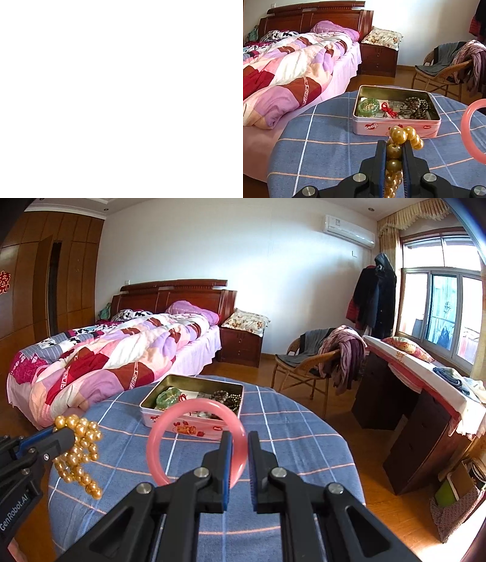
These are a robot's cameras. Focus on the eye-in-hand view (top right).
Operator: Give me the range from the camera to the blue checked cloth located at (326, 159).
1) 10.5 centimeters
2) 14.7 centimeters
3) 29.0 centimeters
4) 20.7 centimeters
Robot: 3
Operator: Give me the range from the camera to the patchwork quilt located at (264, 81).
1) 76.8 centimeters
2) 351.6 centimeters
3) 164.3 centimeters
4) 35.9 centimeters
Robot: 1
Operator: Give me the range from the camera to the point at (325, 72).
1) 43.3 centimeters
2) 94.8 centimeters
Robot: 2
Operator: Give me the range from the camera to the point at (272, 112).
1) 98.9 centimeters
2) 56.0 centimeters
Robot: 2
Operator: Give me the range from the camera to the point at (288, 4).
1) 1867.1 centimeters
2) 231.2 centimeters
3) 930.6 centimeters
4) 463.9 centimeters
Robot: 2
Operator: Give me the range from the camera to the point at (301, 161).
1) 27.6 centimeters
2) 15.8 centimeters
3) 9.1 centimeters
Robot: 1
